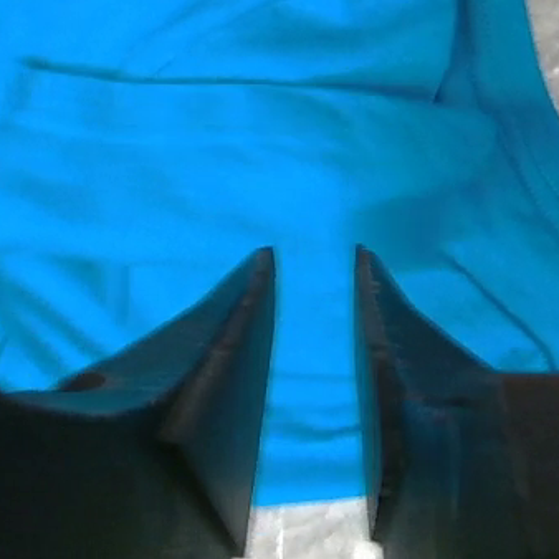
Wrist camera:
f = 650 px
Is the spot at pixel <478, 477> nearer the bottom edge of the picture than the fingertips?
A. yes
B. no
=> A
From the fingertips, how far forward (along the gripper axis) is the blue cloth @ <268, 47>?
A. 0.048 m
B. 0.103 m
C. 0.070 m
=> B
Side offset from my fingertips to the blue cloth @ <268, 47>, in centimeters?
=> 1.9 cm to the left
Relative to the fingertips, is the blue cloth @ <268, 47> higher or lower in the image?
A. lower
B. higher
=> B
